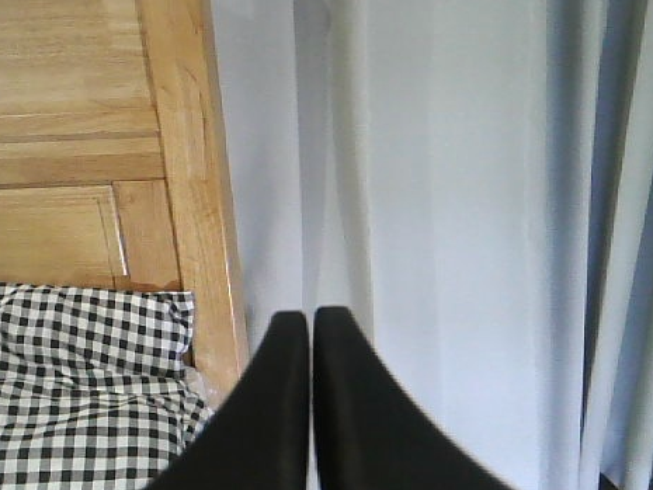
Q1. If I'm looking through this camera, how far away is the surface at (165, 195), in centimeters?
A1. 79 centimeters

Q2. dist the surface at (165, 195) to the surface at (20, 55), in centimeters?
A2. 22 centimeters

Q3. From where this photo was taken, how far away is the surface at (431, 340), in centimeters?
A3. 94 centimeters

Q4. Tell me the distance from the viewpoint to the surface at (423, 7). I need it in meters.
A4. 0.81 meters

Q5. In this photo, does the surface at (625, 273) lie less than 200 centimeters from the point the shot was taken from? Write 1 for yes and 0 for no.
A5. 1

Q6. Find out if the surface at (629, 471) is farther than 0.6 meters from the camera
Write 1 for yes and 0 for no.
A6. 1

